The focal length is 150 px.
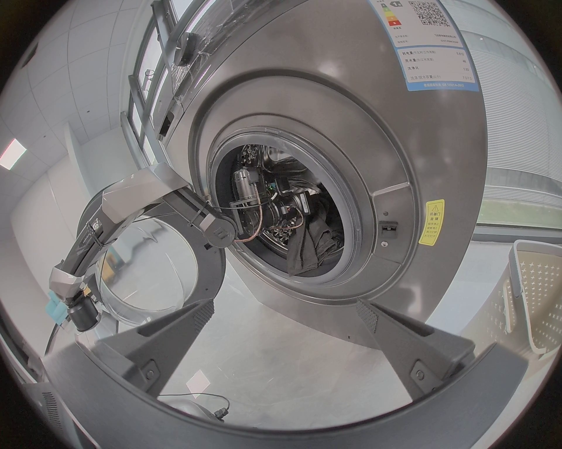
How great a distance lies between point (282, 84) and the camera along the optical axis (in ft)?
0.39

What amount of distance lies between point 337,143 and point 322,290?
0.27 m

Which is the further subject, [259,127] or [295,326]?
[295,326]

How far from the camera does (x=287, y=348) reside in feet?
1.46

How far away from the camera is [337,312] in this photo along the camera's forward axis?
31.2cm

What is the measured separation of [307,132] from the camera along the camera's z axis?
0.477 feet

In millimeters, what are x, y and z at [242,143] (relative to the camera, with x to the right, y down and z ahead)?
(-55, -113, 194)

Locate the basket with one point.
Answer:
(539,298)

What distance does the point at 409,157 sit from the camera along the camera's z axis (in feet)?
0.32

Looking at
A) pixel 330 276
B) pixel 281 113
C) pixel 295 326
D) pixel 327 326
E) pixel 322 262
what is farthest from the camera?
pixel 295 326

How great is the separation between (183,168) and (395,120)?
0.42m

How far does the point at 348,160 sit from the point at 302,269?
26.4 centimetres

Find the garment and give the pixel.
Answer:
(314,239)

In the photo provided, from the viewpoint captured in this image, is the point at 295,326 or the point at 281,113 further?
the point at 295,326

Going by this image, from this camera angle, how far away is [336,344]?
0.40 m

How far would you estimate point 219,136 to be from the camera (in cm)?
21.4

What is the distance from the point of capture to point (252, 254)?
0.39 meters

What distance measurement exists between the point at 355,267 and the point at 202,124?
13.47 inches

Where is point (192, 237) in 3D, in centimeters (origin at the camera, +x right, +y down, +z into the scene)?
(-22.6, 3.3, 34.9)
